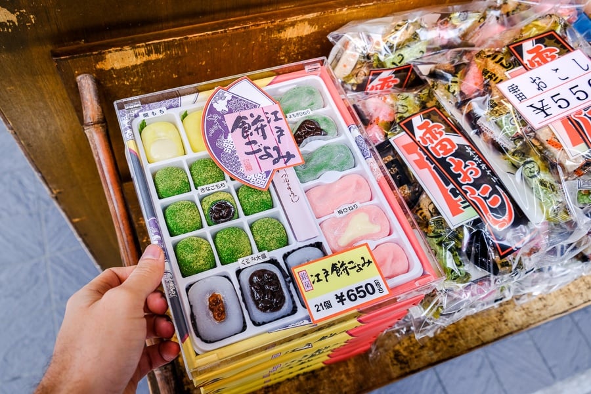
Estimate the real-world distance between the pink mochi piece at column 355, row 227 and the black sesame mochi at column 265, row 293.
9.2 cm.

Length of the pink mochi piece at column 355, row 227?
5.3 cm.

Teleop here, how wide is the black sesame mochi at column 265, row 293 so I can set the jaws?
4.4 cm.

What's the distance to the black sesame mochi at column 265, row 293 from the camera position?
41.1 cm.

